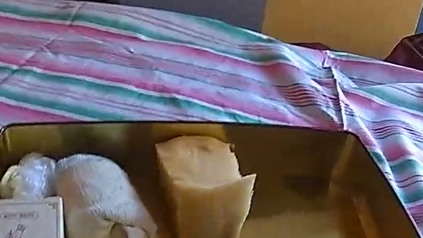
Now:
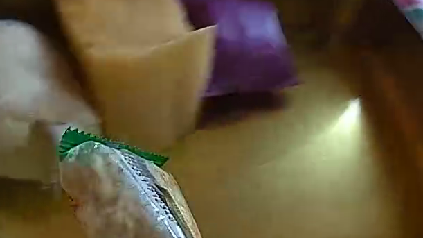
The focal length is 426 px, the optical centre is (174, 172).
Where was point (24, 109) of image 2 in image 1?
[111, 214]
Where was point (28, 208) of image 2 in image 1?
out of view
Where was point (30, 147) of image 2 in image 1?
out of view
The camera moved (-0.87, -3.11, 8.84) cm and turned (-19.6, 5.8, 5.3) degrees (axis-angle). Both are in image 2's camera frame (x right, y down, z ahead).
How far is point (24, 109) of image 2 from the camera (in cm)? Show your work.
In image 1: (111, 214)
Lens distortion: too large to triangulate
Estimated depth ≈ 14.8 cm
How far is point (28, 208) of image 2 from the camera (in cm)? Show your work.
In image 1: out of view, so can't triangulate
Estimated depth ≈ 17.2 cm
